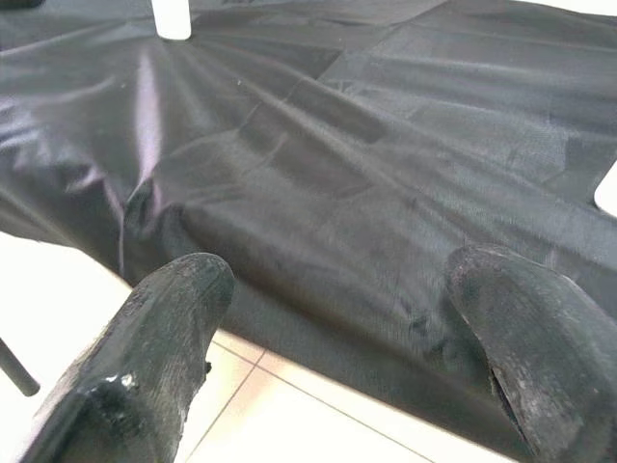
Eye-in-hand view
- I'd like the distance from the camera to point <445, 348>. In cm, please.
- It's about 10.8 centimeters away.
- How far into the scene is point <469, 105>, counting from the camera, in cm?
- I'd say 17.7 centimeters.
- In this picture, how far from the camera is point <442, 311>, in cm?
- Approximately 11.1 centimeters.
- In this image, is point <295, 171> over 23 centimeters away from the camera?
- no
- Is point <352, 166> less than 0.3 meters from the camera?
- yes
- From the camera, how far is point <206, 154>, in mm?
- 164 millimeters, roughly.
